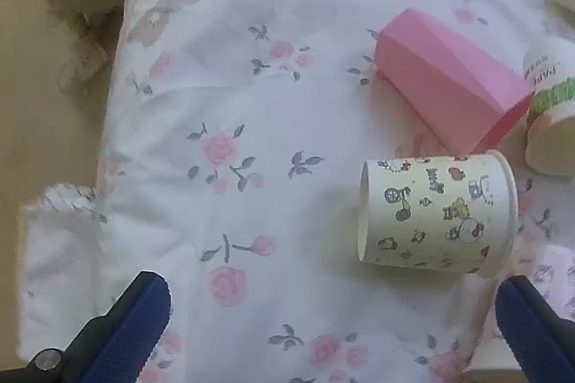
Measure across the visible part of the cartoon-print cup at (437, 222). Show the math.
Real size ≈ 5.6 cm
Opposite edges: (435, 269), (442, 156)
Apparent size = sqrt((442 - 435)^2 + (269 - 156)^2) = 113 px
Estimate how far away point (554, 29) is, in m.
0.303
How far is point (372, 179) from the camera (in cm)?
17.9
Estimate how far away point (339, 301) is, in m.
0.202
